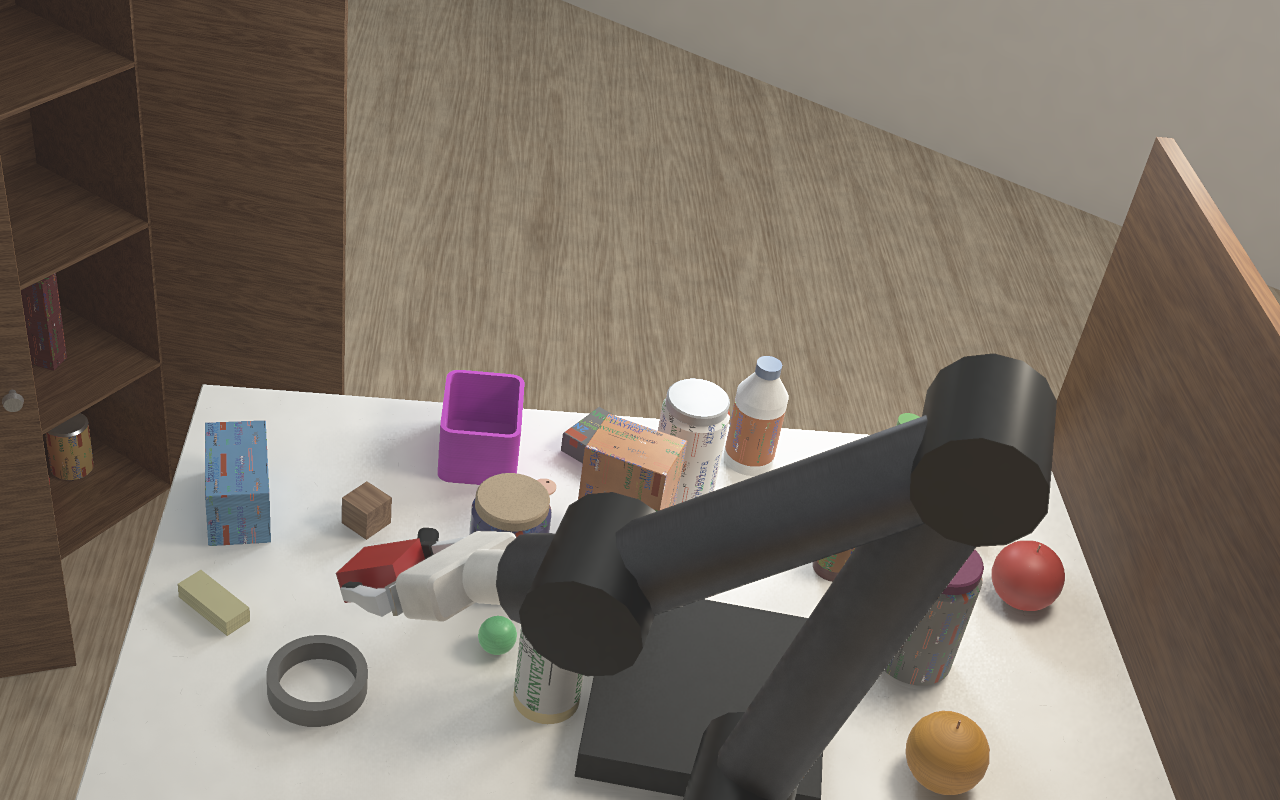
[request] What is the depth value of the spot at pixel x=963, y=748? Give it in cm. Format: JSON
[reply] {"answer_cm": 146}
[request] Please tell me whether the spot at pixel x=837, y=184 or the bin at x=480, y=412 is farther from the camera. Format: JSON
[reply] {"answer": "spot at pixel x=837, y=184"}
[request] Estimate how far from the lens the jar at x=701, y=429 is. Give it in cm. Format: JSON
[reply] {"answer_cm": 171}
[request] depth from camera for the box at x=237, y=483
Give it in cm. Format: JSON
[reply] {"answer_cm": 161}
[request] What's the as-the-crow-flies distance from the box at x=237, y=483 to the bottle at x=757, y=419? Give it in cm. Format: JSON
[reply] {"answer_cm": 59}
